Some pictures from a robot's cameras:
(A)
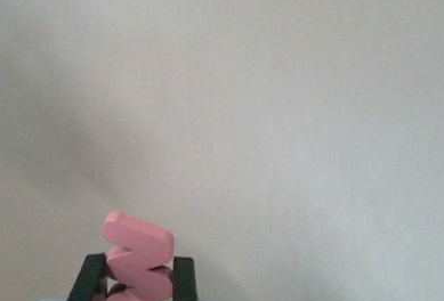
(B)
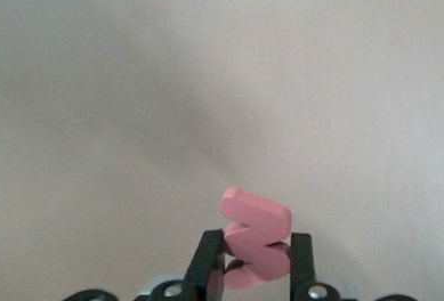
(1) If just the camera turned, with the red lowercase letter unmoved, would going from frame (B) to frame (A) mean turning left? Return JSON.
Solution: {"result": "no"}
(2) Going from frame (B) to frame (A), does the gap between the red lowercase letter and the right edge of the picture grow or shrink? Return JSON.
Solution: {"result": "grow"}
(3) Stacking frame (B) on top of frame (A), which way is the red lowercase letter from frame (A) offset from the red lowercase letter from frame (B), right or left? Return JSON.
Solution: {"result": "left"}
